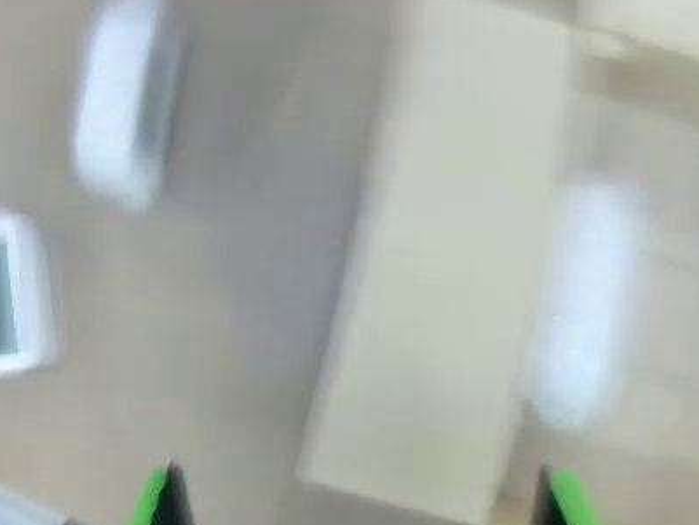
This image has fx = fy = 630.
**Question:** How distant is the surface at <37, 367> from the surface at <619, 122>?
A) 294 mm B) 561 mm
**Answer:** B) 561 mm

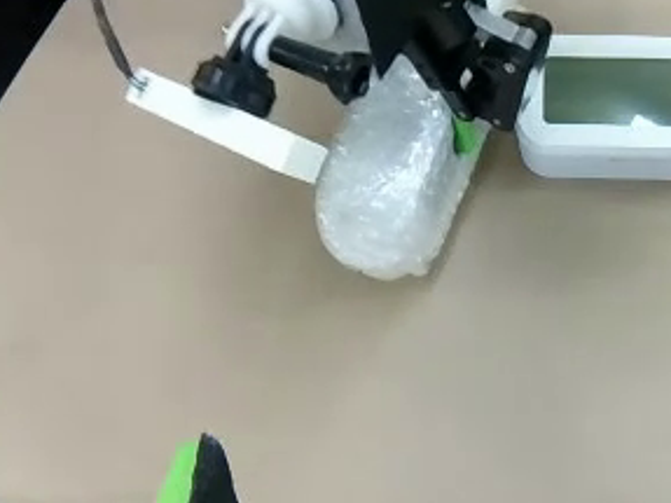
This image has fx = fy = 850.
**Question:** How distant is the surface at <298, 368> from the surface at <279, 340>?
**Answer:** 20 mm.

